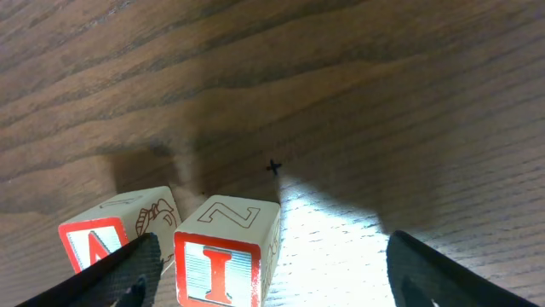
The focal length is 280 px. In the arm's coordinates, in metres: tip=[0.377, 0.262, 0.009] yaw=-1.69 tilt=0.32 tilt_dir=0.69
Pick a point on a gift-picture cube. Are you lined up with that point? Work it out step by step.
Gift-picture cube: at (227, 235)
Going straight down, the gripper lands at: (269, 253)
Gap right in the image ≈ -0.011 m
Gap up in the image ≈ 0.011 m
Image right, in the arm's axes = (cos(yaw), sin(yaw)) = (cos(-1.69), sin(-1.69)) = (-0.119, -0.993)
Image up, in the arm's axes = (-sin(yaw), cos(yaw)) = (0.993, -0.119)
Move = gap right × image right + gap up × image up = -0.011 × (-0.119, -0.993) + 0.011 × (0.993, -0.119) = (0.012, 0.010) m
Goal = tip + move = (0.377, 0.262) + (0.012, 0.010) = (0.389, 0.272) m
Distance to move = √(0.012² + 0.010²) = 0.016 m
Lined up (within 0.02 m)? 0.016 < 0.02, so yes
